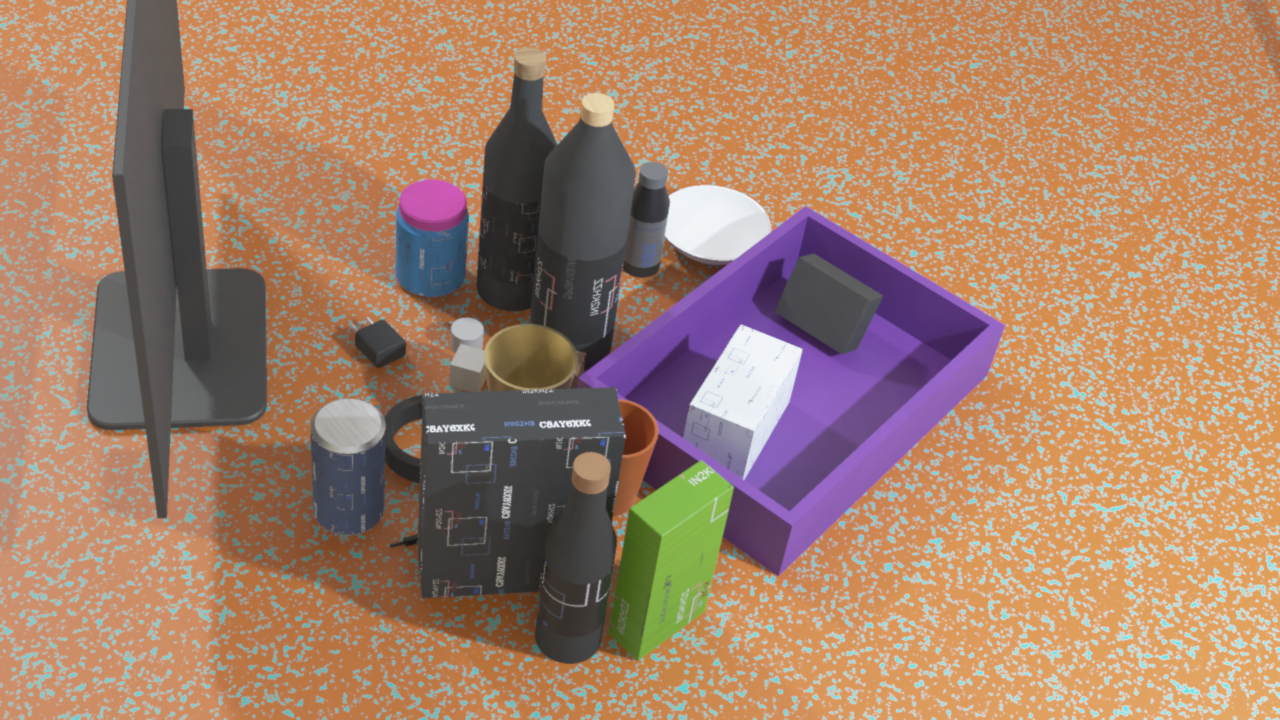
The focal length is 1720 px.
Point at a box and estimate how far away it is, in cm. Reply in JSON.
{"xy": [669, 559], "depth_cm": 145.0}
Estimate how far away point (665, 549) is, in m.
1.431
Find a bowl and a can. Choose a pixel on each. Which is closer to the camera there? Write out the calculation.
Bowl: pixel (714, 223), depth ~ 196.7 cm
Can: pixel (348, 466), depth ~ 152.4 cm
Compare the depths: 152.4 < 196.7
Closer to the camera: can
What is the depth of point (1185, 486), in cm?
176.3
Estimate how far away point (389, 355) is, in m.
1.748
